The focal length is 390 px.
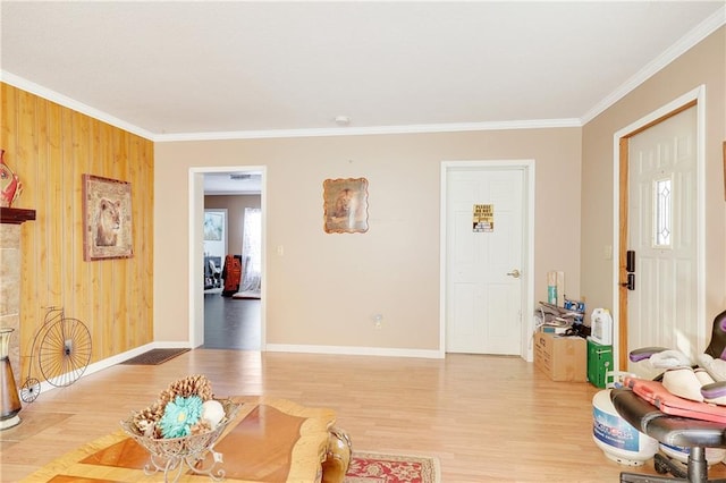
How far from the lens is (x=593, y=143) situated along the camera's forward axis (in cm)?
379

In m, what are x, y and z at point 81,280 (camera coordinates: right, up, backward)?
(-2.62, -0.36, -3.65)

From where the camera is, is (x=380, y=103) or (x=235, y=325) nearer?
(x=380, y=103)

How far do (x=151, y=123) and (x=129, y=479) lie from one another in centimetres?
382

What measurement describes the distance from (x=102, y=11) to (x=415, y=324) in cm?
369

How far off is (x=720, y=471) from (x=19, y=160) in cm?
508

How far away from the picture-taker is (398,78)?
3049 millimetres

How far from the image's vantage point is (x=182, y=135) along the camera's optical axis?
4.64 m

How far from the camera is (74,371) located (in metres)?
3.56

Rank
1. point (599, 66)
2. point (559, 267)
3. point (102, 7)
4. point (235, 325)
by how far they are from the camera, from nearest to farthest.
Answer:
point (102, 7), point (599, 66), point (559, 267), point (235, 325)

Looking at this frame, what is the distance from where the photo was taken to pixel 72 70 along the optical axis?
2932 millimetres

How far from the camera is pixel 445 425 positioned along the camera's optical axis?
8.87ft

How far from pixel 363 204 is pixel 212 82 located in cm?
196

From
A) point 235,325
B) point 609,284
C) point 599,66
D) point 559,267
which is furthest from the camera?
point 235,325

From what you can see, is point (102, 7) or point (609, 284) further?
point (609, 284)

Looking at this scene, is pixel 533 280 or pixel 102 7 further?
pixel 533 280

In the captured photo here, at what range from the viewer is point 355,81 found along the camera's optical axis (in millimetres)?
3092

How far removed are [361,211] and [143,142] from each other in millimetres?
2637

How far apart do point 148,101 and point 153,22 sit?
1501mm

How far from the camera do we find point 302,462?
1476mm

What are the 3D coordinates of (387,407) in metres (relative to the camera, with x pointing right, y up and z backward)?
(0.19, -1.27, -2.99)

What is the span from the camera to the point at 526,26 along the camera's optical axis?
231 centimetres

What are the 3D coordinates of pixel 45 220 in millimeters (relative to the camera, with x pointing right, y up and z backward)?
(-2666, 176, -3305)
